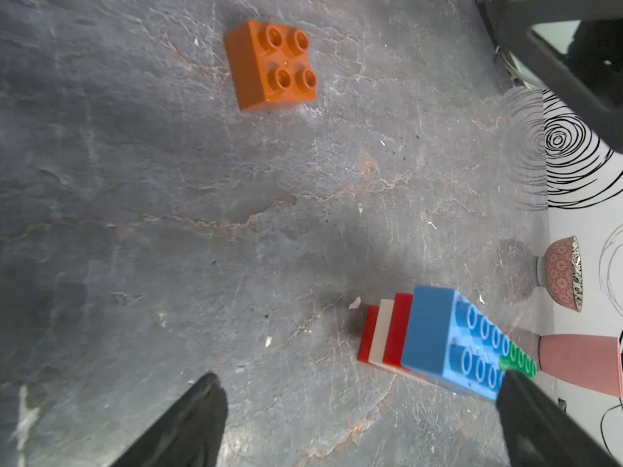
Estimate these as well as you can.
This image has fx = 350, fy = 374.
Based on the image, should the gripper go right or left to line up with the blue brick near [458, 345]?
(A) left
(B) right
(B)
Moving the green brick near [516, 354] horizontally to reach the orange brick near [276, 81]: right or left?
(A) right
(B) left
(B)
